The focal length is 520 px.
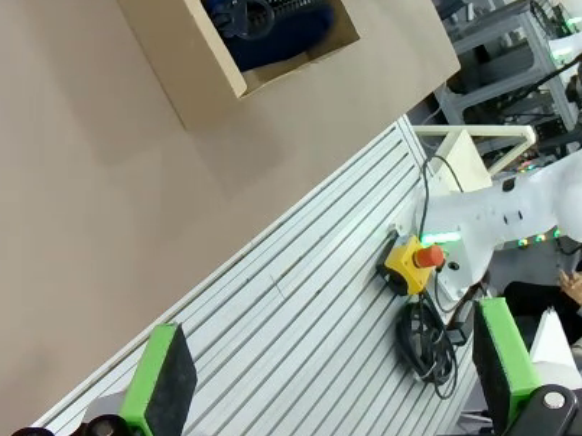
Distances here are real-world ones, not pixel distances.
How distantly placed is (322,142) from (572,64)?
204.6cm

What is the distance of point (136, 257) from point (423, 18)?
75.7 cm

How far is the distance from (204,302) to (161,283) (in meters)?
0.198

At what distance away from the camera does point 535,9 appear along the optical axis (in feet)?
7.497

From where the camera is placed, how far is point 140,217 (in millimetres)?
457

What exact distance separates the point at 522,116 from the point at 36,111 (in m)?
2.526

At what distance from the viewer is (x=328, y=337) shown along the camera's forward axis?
786mm

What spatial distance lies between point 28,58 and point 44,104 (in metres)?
0.044

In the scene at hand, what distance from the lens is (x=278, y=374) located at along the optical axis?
0.707 meters

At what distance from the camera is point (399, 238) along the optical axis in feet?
3.118

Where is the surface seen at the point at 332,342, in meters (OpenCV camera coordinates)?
(0.063, 0.192, 0.790)

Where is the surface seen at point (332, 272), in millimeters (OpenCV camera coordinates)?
(65, 86, 821)

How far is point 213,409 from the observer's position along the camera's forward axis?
0.622 m

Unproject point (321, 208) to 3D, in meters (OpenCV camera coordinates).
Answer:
(0.048, -0.015, 0.833)

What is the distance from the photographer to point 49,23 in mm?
417

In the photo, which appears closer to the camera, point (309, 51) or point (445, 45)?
point (309, 51)

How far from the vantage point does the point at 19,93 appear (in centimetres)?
39.0

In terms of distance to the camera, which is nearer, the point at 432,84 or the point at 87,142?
the point at 87,142

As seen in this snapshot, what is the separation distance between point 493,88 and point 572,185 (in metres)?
1.868

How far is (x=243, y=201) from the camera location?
54.5cm

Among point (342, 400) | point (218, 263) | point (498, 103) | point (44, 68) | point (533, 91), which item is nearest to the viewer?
point (44, 68)

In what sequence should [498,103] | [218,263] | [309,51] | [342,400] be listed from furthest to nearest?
[498,103] → [342,400] → [309,51] → [218,263]

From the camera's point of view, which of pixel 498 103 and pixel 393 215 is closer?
pixel 393 215
